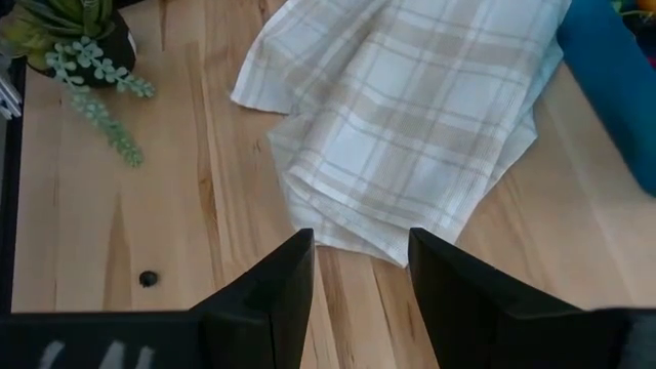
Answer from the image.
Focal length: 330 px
To be in line with the white checked cloth @ x=411, y=122, the fingertips should slide 5.3cm right.
The approach depth from the fingertips to the white checked cloth @ x=411, y=122 is about 18.4cm.
In the gripper's frame, the white checked cloth @ x=411, y=122 sits relative to its pointing line, up or down, at 0.7cm up.
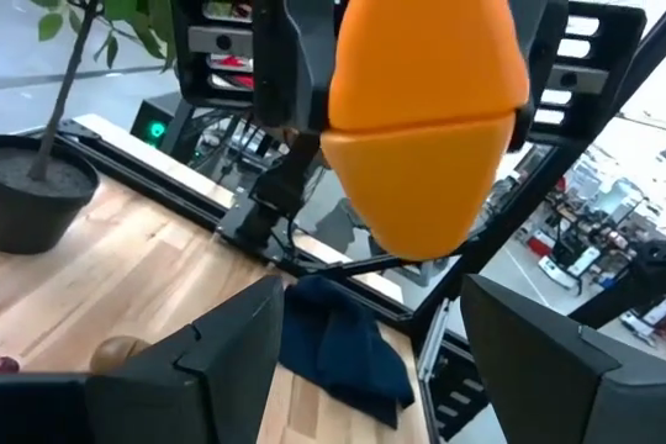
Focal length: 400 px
To be in line with the orange fruit @ x=427, y=123, the fingertips should slide 0.8cm right.
In the gripper's frame, the orange fruit @ x=427, y=123 sits relative to its pointing line, up or down, at 4.6cm up.
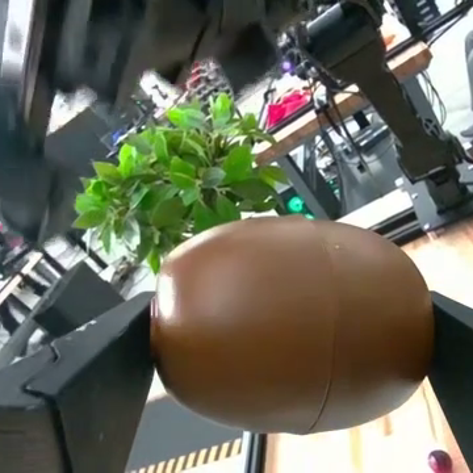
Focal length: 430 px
To be in line with the kiwi @ x=287, y=322, the fingertips should slide 0.5cm left.
